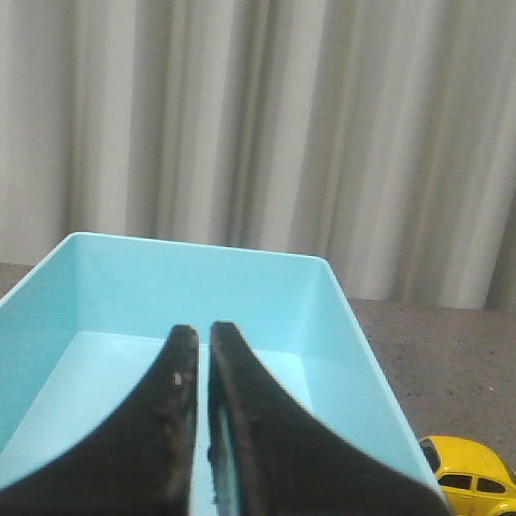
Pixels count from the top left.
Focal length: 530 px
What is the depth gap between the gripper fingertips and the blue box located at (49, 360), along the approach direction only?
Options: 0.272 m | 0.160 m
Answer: 0.272 m
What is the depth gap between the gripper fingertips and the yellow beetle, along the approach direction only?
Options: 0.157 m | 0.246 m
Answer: 0.157 m
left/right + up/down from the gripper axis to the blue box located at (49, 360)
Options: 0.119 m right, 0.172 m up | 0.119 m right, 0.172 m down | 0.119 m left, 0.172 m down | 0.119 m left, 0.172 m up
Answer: 0.119 m left, 0.172 m down
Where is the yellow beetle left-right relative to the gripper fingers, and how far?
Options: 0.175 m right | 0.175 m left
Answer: 0.175 m right
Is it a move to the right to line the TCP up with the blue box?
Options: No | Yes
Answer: No
